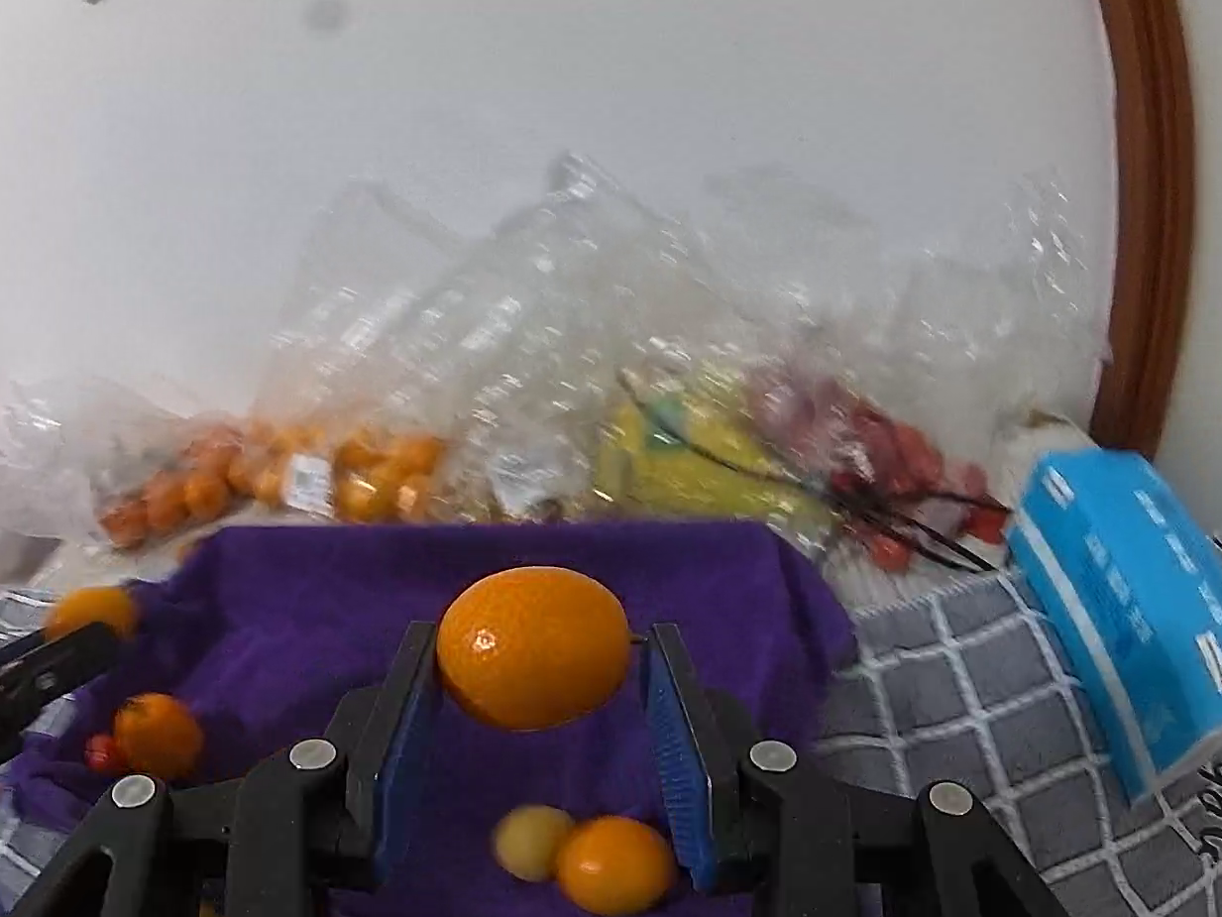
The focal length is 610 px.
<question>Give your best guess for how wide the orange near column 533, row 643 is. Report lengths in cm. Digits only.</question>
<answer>3.5</answer>
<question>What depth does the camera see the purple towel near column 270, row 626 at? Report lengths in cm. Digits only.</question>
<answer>31.9</answer>
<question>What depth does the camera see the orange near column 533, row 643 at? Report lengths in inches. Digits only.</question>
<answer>4.1</answer>
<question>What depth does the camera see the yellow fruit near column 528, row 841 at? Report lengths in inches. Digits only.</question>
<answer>7.0</answer>
